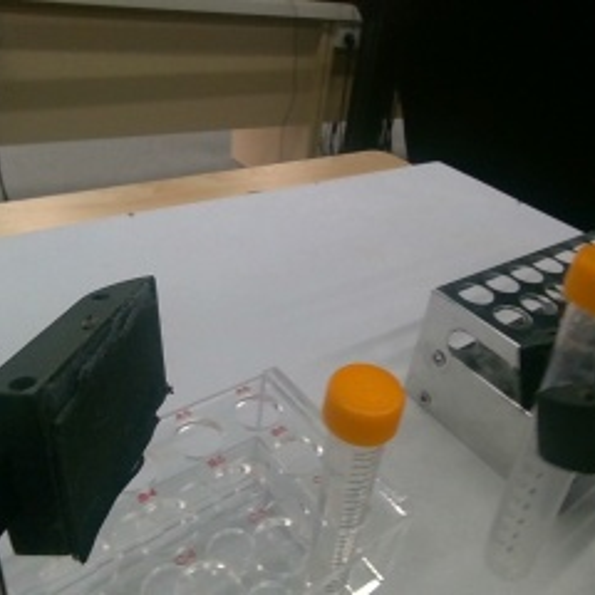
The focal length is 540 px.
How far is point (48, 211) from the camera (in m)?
0.478
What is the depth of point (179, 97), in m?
1.615
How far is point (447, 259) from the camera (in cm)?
47.0
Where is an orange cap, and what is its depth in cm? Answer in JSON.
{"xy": [363, 407], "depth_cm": 13.6}
